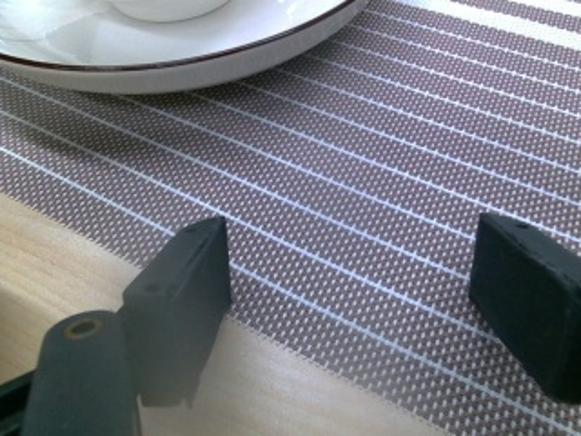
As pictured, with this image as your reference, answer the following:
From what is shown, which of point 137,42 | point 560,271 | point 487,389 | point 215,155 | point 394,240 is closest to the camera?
point 560,271

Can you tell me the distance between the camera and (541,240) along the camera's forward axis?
74 millimetres

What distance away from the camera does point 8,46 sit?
0.468 feet

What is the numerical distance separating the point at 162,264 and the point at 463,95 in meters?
0.123

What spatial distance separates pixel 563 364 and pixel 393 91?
0.108 meters

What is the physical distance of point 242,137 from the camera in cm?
13.8

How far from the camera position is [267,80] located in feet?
0.497

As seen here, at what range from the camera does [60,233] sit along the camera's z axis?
124 mm

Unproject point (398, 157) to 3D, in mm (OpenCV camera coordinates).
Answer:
(36, -20, 128)

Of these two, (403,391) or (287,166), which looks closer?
(403,391)

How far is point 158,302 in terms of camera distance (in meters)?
0.060

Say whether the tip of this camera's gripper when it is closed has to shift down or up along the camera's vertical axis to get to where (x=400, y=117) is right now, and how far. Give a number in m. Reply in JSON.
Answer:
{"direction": "up", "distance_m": 0.042}

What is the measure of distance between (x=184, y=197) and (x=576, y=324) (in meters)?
0.106

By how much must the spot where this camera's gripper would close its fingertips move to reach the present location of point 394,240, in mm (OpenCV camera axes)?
(14, 0, 2)

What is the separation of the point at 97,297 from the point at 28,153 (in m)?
0.065

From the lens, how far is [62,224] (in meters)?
0.125

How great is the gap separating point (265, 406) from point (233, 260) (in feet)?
0.130

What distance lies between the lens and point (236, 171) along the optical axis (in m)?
0.130

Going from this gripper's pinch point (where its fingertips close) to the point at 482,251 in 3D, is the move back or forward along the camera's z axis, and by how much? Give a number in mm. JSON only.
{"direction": "back", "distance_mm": 28}

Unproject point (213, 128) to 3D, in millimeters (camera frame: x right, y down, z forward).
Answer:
(-27, -32, 141)

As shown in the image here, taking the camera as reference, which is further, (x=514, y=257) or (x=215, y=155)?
(x=215, y=155)

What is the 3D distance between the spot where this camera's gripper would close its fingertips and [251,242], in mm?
28

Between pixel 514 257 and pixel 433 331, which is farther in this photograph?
pixel 433 331

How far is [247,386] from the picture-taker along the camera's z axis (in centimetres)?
9.7

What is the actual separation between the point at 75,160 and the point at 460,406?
0.453 feet

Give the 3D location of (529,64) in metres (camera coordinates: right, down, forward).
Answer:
(0.093, -0.060, 0.146)

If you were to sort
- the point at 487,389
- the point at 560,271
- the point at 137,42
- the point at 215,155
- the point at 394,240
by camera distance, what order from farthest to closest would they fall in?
the point at 137,42 > the point at 215,155 > the point at 394,240 > the point at 487,389 > the point at 560,271
